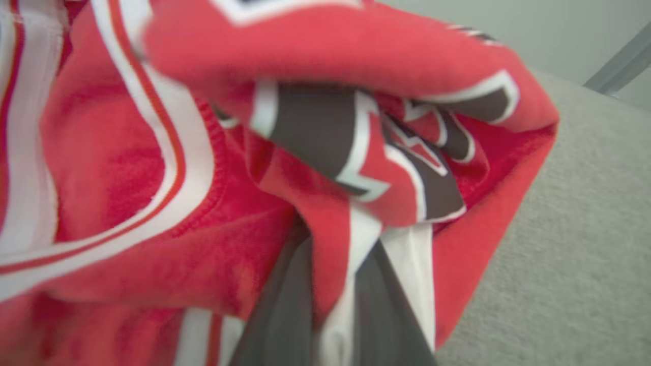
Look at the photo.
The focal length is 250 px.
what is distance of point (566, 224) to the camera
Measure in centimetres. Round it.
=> approx. 11 cm
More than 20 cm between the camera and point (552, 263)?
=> no
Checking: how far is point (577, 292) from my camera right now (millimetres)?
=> approx. 92 mm
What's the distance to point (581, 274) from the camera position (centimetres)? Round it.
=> approx. 10 cm
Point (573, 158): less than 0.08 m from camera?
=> no
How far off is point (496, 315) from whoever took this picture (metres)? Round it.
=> approx. 0.09 m
